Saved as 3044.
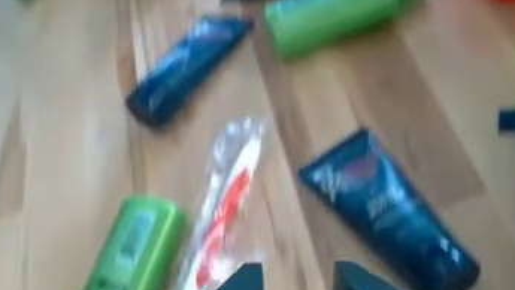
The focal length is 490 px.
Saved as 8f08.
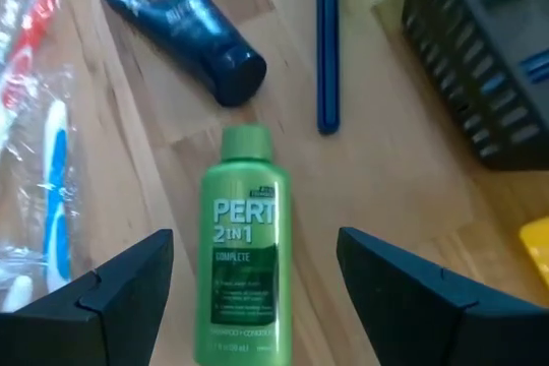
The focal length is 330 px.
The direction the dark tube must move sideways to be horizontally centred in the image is right.
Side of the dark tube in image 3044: right.
